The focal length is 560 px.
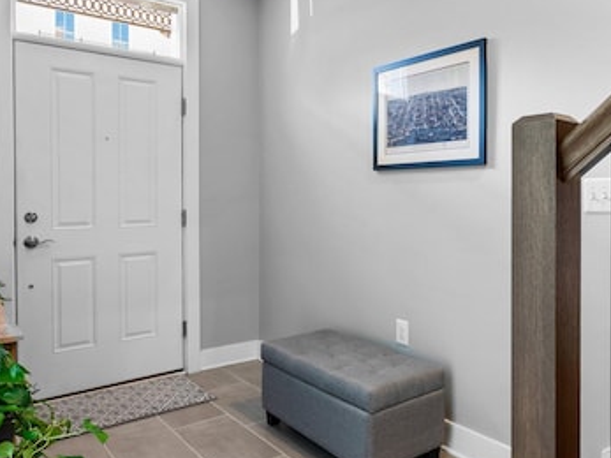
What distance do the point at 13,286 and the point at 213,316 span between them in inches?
45.5

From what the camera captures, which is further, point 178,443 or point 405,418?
point 178,443

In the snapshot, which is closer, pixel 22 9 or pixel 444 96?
pixel 444 96

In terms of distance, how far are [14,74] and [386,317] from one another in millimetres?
2344

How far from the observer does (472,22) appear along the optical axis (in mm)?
2286

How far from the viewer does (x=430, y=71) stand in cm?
249

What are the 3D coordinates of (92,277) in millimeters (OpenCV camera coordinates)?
(-1206, 275, 3450)

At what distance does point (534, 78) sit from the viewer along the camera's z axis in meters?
2.05

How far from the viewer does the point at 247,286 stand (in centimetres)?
396

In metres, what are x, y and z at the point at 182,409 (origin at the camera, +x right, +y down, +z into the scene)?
(-0.64, 0.96, 3.14)

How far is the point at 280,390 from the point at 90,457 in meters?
0.85

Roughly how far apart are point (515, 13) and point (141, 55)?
2268mm

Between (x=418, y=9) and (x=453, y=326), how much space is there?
58.8 inches

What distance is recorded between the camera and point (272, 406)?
2.76 metres

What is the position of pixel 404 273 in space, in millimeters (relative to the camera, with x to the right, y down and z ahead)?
(494, 221, 2711)

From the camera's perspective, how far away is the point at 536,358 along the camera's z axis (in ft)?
3.00

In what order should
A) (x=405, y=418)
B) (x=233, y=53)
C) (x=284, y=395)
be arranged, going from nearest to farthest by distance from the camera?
(x=405, y=418) → (x=284, y=395) → (x=233, y=53)

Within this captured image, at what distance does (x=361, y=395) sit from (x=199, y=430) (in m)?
1.04

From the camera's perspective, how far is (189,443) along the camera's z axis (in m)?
2.72

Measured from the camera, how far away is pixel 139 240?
3.57 meters

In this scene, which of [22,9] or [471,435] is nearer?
[471,435]

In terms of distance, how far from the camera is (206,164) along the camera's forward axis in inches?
149

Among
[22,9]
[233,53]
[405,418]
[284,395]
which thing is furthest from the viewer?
[233,53]
